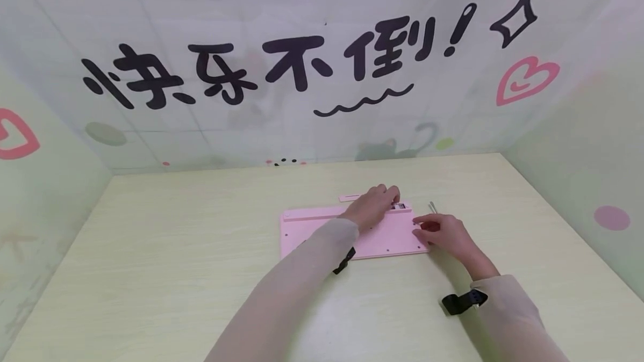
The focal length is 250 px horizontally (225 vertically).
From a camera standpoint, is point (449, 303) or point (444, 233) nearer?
point (449, 303)

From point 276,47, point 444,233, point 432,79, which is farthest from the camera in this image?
point 432,79

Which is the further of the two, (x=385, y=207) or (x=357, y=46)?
(x=385, y=207)

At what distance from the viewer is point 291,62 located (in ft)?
1.31

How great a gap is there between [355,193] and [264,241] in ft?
0.75

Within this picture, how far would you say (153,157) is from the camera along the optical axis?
0.55 meters

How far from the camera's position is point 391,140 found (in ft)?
1.94

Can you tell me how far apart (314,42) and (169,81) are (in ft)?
0.79

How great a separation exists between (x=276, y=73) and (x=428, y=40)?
257 millimetres

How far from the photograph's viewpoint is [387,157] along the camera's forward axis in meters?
0.64

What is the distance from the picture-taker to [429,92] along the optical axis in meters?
0.50

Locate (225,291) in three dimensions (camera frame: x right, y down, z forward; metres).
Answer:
(-0.149, 0.190, 0.389)

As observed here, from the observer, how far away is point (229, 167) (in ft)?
1.99

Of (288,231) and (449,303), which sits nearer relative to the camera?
(449,303)

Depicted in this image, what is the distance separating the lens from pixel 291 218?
0.49m

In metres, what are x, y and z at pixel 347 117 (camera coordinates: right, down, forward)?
(0.053, -0.146, 0.518)

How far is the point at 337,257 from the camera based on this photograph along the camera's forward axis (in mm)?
359

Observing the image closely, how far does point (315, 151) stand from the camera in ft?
1.99

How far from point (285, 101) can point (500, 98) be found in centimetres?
44.7

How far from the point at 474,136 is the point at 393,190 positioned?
12.05 inches

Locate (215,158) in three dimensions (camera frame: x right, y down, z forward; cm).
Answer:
(-24.0, -5.5, 57.0)

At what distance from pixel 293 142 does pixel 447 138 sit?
373 mm

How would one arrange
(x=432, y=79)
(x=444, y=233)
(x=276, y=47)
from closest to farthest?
(x=276, y=47), (x=444, y=233), (x=432, y=79)
